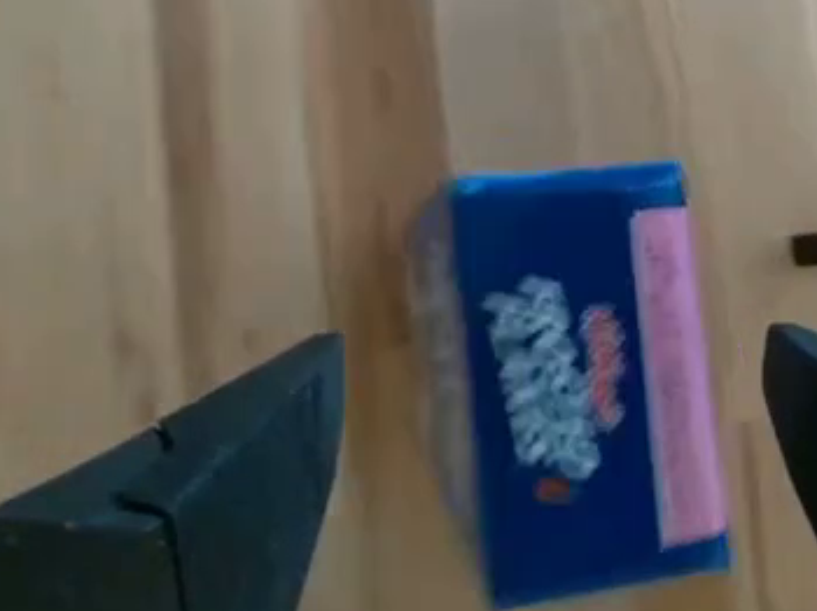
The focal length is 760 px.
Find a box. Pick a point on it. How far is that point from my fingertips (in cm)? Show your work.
Where the fingertips would meet: pixel (562, 357), depth ≈ 10.9 cm
Box: pixel (552, 253), depth ≈ 12.3 cm
Forward = object depth - fingertip depth = 12.3 - 10.9 = 1.4 cm
Right of the fingertips ≈ 0.0 cm
Down from the fingertips ≈ -1.4 cm
Distance = sqrt(forward^2 + right^2 + down^2) = sqrt(1.4^2 + 0.0^2 + (-1.4)^2) = 2.0 cm
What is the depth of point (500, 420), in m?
0.120
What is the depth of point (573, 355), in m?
0.122
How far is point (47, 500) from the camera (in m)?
0.060
